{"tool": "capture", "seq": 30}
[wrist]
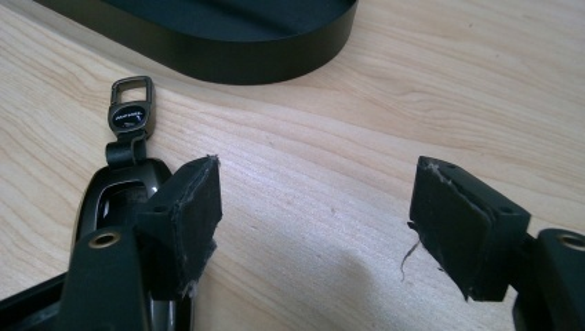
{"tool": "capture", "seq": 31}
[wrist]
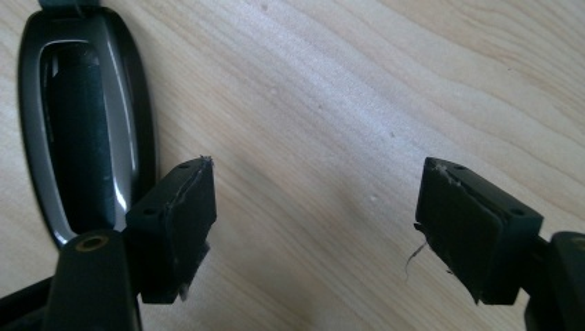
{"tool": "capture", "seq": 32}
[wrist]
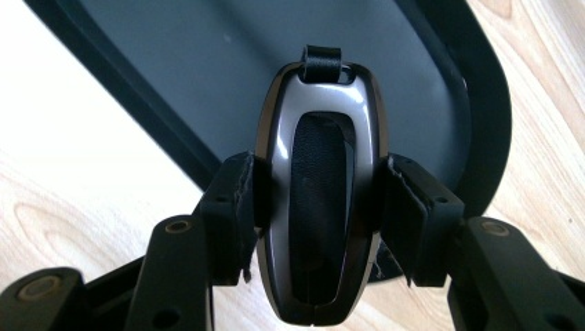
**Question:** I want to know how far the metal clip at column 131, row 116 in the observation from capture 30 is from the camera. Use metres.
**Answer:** 0.149 metres.

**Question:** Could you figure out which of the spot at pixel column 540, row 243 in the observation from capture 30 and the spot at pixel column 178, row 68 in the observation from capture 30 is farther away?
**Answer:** The spot at pixel column 178, row 68 in the observation from capture 30.

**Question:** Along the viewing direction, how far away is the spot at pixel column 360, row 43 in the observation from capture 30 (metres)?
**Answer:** 0.206 metres.

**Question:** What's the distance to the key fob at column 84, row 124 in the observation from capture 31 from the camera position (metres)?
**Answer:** 0.103 metres.

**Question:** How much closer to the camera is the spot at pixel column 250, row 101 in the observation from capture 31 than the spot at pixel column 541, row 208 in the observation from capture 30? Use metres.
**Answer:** 0.027 metres.

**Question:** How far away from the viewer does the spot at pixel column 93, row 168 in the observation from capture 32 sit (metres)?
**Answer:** 0.170 metres.

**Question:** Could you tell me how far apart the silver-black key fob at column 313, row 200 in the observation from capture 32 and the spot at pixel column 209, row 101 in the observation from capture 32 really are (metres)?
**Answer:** 0.111 metres.

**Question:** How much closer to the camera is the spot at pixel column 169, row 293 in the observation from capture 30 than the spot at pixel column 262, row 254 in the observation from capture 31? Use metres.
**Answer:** 0.055 metres.

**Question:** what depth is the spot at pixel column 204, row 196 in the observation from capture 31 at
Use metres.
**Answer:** 0.088 metres.

